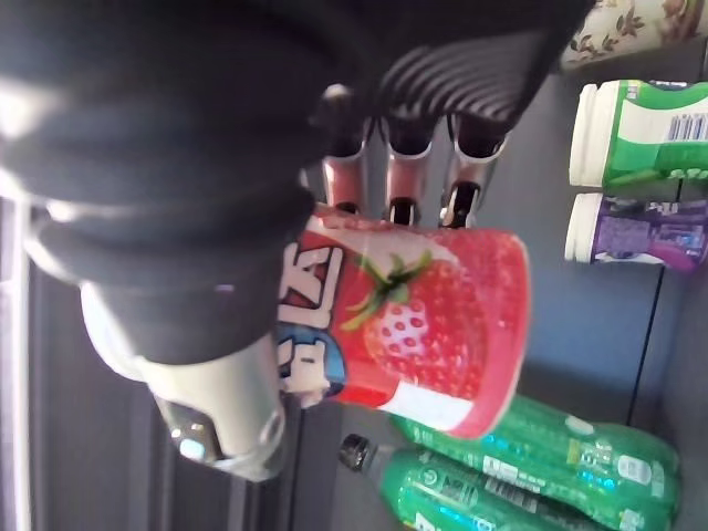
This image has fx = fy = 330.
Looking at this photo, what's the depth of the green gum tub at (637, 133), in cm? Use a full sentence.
The camera is separated from the green gum tub at (637, 133) by 19.8 cm.
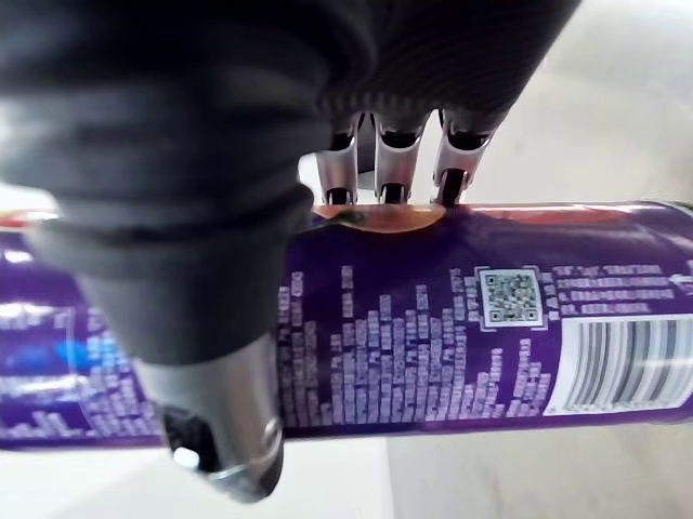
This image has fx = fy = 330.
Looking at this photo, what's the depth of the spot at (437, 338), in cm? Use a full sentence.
The camera is separated from the spot at (437, 338) by 8.8 cm.
